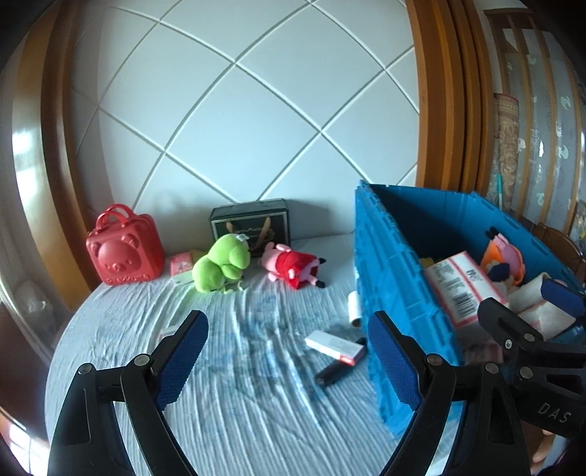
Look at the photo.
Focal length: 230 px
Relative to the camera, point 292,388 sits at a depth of 403 mm.
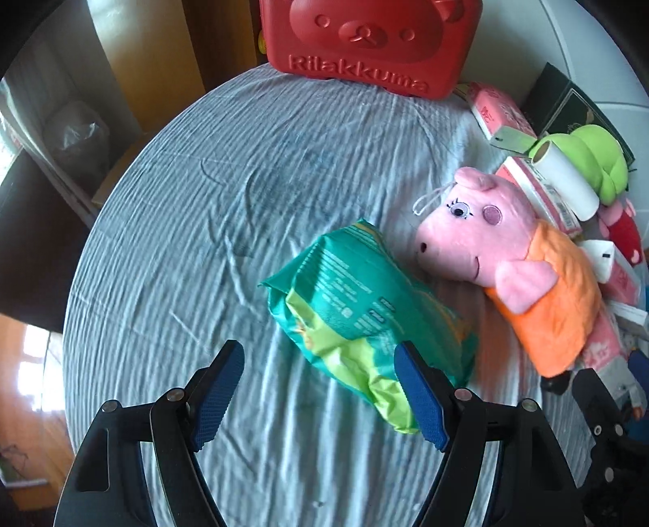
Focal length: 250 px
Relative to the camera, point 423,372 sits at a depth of 81 mm.
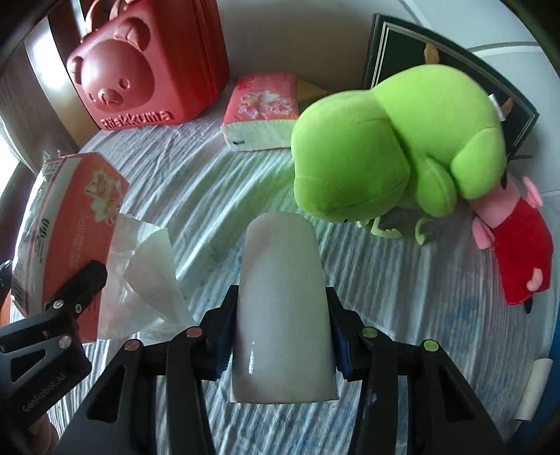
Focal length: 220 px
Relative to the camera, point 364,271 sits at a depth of 172 mm.
